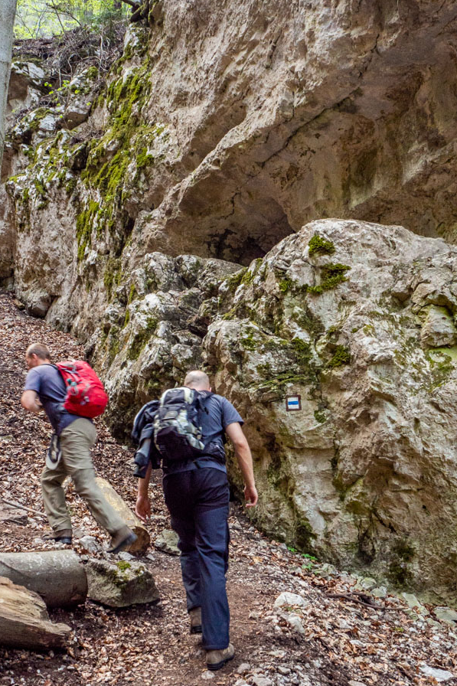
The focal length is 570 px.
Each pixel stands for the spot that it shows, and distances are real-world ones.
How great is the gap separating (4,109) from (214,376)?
485cm

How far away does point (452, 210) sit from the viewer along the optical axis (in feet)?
25.0

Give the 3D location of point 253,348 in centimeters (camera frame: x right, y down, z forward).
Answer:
(30, 8, 701)

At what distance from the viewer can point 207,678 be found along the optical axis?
3.50 meters

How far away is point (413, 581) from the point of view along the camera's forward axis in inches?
218

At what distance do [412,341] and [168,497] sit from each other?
11.3 ft

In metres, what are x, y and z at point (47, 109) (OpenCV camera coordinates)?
(-5.48, -7.04, 17.29)

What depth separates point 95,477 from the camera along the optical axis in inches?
198

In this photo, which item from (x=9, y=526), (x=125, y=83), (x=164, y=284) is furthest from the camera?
(x=125, y=83)

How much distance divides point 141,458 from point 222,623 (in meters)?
1.23

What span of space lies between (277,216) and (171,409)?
23.3ft

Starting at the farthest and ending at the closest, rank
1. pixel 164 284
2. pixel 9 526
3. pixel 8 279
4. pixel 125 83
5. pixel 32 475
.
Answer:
pixel 8 279 → pixel 125 83 → pixel 164 284 → pixel 32 475 → pixel 9 526

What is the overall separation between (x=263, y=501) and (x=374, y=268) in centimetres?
311

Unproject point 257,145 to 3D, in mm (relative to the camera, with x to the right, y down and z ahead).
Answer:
(439, -3048, 9026)

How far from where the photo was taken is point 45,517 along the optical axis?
19.0 feet

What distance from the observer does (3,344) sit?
39.4 feet

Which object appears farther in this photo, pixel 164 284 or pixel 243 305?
pixel 164 284

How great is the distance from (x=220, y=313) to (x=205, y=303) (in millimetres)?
476

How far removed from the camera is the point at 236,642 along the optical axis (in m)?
3.93

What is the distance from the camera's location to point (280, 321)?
719cm

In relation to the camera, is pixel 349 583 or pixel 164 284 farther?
pixel 164 284

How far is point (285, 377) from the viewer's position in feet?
22.1
